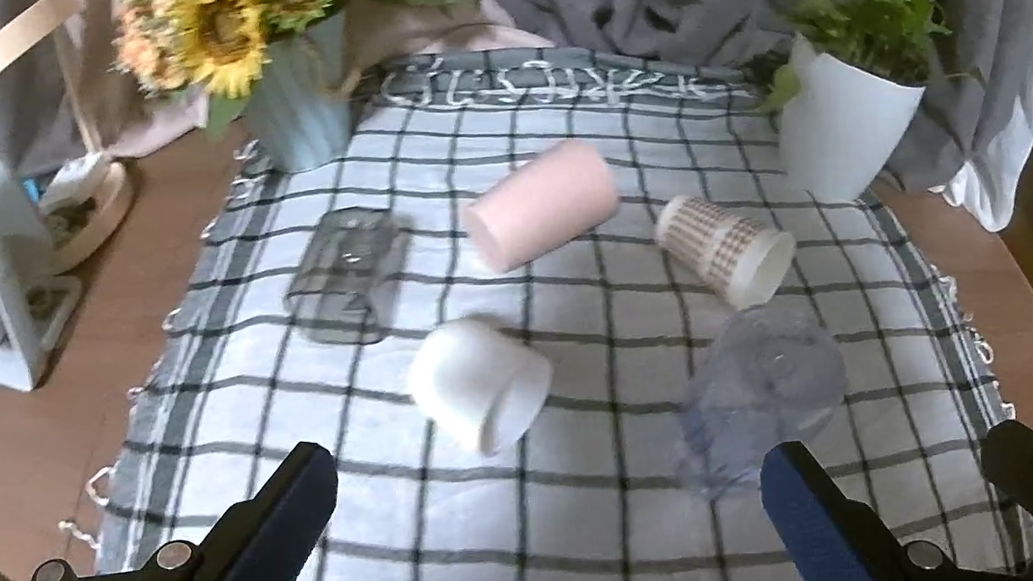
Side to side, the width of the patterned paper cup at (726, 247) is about 2.4 inches.
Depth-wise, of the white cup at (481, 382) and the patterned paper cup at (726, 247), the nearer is the white cup.
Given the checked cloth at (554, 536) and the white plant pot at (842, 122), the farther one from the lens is the white plant pot.
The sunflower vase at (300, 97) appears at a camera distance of 16.6 inches.
